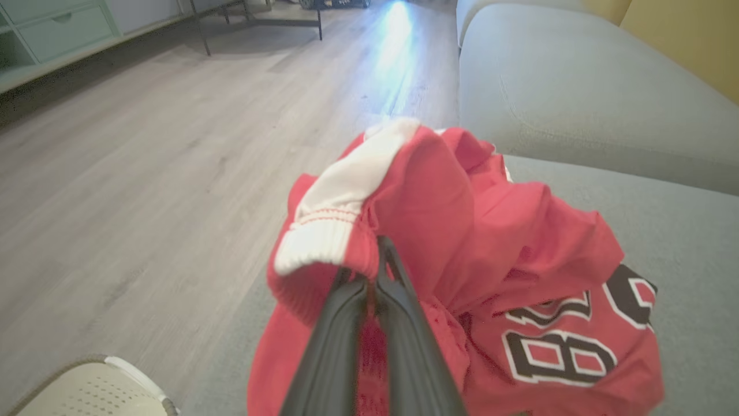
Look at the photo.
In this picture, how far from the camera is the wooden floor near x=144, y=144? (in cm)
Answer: 100.7 cm
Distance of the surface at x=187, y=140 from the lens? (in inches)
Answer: 40.6 in
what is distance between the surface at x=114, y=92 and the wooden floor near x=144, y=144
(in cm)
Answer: 61.7 cm
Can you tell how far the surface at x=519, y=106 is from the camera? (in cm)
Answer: 52.1 cm
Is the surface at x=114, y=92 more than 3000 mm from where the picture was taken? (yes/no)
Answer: No
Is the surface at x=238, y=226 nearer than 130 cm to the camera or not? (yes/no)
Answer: Yes
